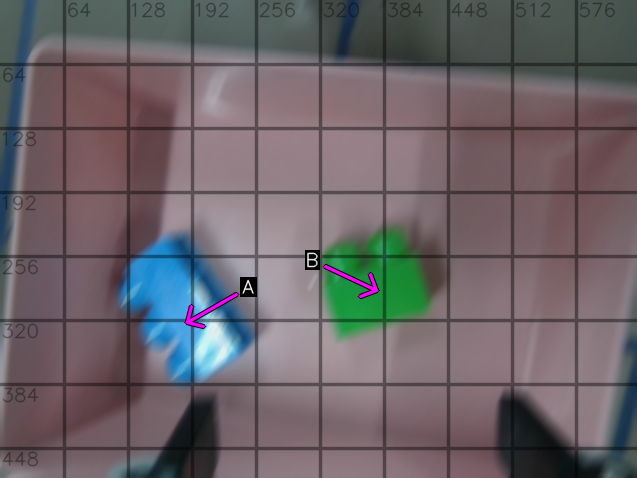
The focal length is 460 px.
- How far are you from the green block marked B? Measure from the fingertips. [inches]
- 5.8 in
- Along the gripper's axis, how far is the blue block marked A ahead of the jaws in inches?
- 6.1 in
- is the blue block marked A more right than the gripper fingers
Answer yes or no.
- no
